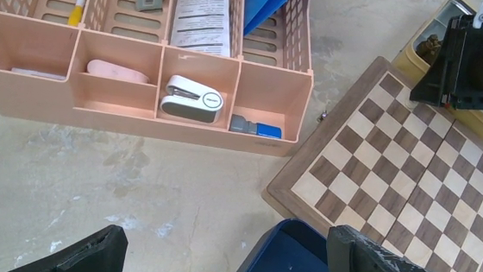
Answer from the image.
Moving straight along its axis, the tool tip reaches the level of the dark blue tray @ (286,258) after 127 millimeters.
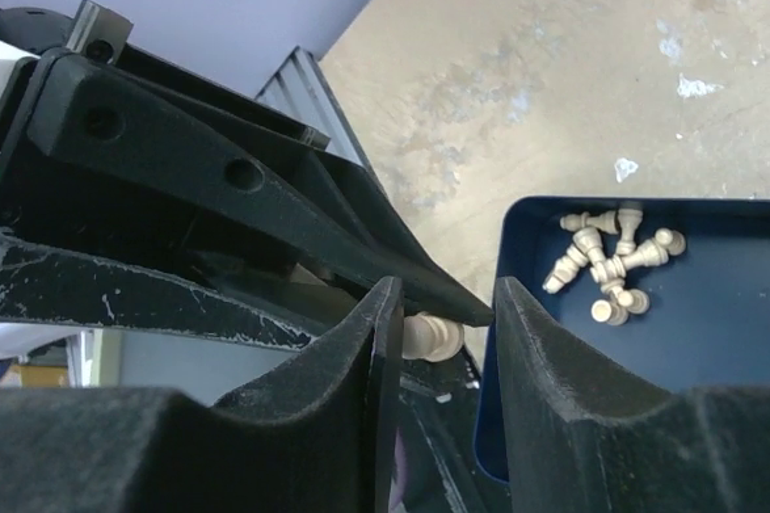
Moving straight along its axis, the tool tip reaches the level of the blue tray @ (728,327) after 86 millimeters.
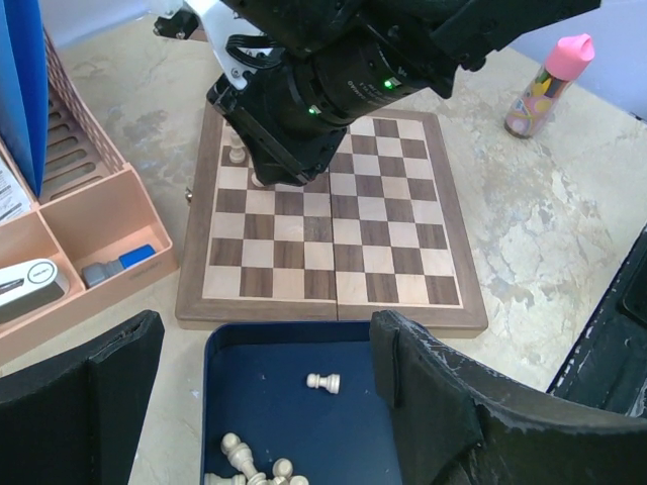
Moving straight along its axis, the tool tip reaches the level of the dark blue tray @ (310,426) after 51 millimeters.
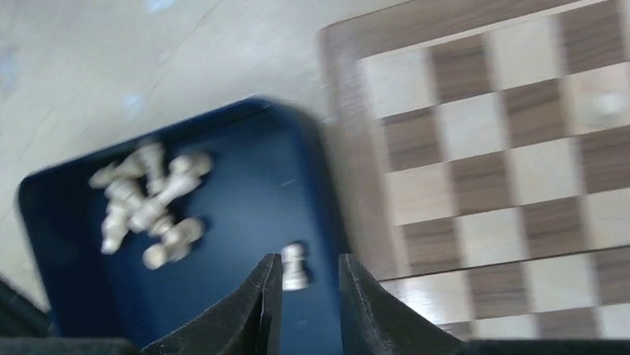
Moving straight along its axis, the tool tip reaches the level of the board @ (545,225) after 57 millimeters.
